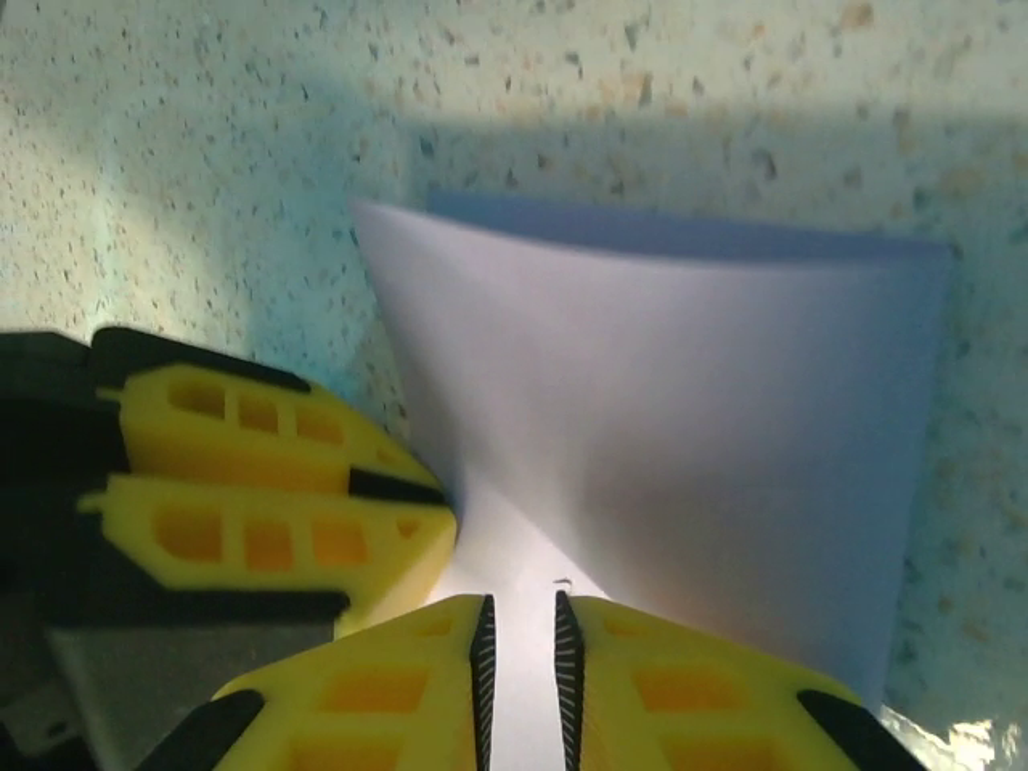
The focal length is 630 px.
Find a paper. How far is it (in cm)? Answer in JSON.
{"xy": [686, 402], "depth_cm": 9.2}
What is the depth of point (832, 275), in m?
0.079
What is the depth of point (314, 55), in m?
0.134
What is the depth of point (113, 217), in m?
0.197
